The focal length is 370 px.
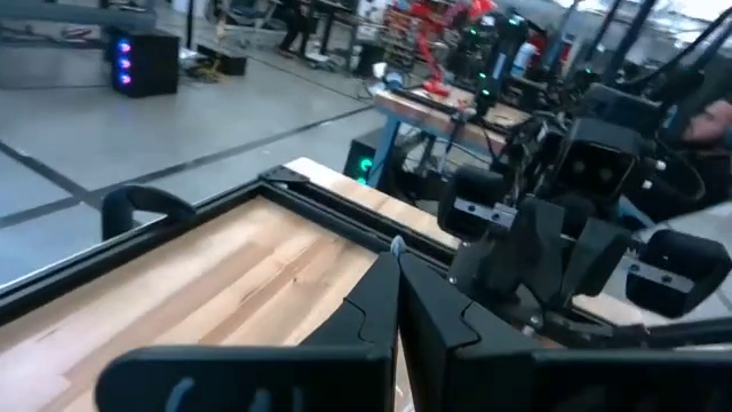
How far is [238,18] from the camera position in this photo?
494.4cm

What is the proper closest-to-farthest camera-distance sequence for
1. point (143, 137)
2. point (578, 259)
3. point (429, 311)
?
point (429, 311) < point (578, 259) < point (143, 137)

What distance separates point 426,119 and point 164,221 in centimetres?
121.9

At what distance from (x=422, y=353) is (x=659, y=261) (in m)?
0.265

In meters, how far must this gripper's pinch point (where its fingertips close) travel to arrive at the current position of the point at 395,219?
0.502

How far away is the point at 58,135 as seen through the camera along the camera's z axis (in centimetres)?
220.7

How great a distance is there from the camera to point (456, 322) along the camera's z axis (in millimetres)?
66

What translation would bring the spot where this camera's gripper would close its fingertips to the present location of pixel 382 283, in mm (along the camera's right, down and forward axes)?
(-7, -2, -26)

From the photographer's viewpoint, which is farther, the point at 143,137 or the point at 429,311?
the point at 143,137

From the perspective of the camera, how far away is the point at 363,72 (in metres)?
5.147

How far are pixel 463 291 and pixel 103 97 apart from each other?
3361mm

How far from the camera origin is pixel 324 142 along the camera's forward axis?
10.925ft

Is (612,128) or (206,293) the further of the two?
(206,293)

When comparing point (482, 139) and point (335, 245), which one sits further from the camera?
point (482, 139)

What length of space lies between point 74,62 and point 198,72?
1.037 m

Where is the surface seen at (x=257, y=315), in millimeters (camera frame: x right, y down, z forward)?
(-112, 107, 374)

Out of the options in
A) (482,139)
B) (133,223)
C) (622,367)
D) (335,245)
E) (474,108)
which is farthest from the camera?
(474,108)

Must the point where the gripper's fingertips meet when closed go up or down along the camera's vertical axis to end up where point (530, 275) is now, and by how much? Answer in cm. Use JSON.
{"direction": "down", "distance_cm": 2.7}

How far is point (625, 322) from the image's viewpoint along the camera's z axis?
53.1 centimetres

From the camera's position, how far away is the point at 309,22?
16.808ft

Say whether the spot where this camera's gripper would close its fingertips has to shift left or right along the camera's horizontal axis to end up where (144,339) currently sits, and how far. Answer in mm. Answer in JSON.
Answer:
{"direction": "left", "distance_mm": 203}

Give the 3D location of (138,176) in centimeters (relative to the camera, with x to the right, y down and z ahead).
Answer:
(-128.6, -18.2, 205.9)

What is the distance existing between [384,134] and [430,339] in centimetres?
158.9

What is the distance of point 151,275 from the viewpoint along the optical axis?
379mm

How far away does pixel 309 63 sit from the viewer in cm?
530.1

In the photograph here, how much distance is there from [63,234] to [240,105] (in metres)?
2.292

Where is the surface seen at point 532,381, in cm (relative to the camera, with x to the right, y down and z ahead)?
(1.7, 1.8, 3.8)
